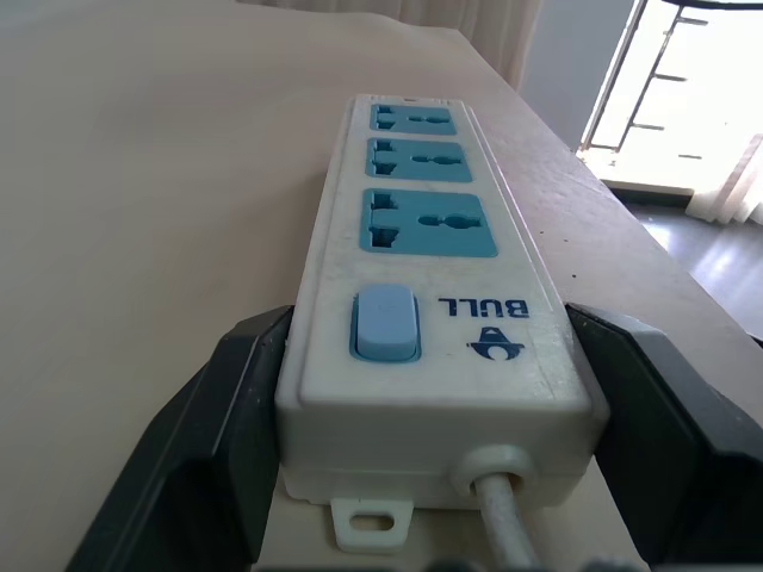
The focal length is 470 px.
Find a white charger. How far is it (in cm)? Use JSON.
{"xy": [435, 372], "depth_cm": 8.2}
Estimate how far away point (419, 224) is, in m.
0.12
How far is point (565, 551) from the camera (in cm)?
9.3
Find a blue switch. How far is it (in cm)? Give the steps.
Position in the image: (385, 316)
Edges: (353, 322), (417, 322)
Apparent span = 417 − 353 = 64 px
True span ≈ 1.2 cm
Depth = focal length × true span / apparent span = 470 × 1.2 / 64 = 8.8 cm
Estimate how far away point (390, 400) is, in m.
0.08
